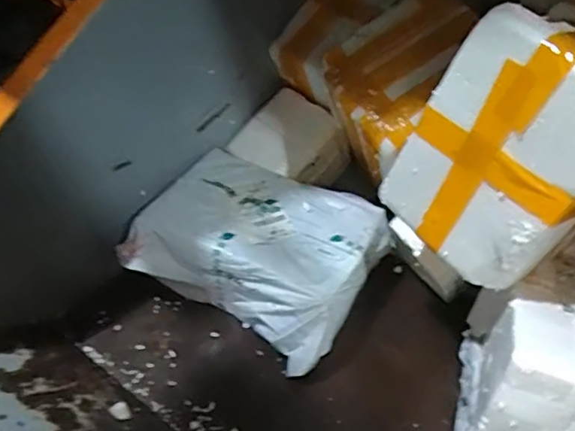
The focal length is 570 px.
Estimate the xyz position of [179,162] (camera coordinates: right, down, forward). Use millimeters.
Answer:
(-157, -77, 836)

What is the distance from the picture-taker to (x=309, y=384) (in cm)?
74.0

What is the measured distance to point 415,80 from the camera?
28.28 inches

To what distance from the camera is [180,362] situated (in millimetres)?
752

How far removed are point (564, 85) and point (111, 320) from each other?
629 millimetres

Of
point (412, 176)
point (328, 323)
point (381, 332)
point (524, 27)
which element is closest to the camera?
point (524, 27)

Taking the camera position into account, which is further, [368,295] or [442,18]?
[368,295]

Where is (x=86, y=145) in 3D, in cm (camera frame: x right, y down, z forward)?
(-24.0, -8.4, 68.7)

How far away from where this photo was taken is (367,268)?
2.482ft

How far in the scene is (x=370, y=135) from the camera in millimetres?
735

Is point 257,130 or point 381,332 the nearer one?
point 381,332

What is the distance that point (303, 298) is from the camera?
2.307 ft

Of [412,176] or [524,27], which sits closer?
[524,27]

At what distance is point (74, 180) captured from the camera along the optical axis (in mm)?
697

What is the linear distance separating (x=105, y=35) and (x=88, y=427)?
0.42 metres

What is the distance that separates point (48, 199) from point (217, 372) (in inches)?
11.78

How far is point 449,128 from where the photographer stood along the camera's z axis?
0.57 metres

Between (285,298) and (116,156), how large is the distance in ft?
0.93

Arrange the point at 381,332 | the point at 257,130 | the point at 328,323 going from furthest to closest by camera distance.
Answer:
1. the point at 257,130
2. the point at 381,332
3. the point at 328,323

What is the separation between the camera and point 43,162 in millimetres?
639

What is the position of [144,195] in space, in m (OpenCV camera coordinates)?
(-0.202, -0.029, 0.815)

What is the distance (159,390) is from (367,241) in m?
0.33

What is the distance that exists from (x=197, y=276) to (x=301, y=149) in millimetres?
259
